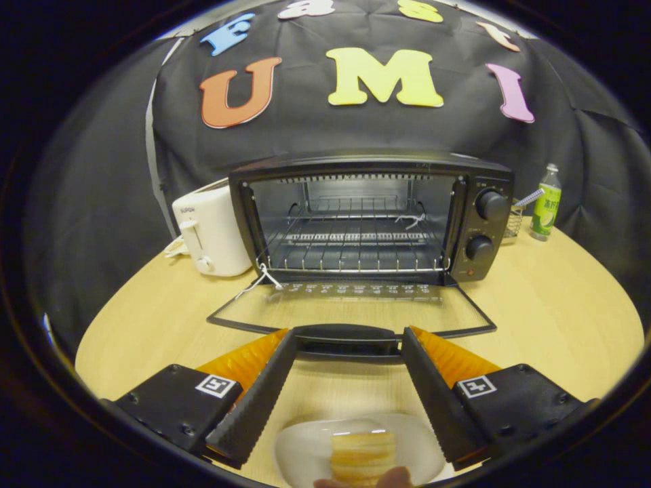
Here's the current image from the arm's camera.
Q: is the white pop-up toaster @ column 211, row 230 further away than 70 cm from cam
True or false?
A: false
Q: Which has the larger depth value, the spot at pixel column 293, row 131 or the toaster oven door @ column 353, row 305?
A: spot at pixel column 293, row 131
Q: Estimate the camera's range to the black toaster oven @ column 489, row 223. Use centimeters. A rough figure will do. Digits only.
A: 20
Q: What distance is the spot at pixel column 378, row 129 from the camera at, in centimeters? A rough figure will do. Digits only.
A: 55
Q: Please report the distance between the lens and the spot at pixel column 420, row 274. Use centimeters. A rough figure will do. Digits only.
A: 28
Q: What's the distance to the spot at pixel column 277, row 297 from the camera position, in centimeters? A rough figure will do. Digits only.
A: 31
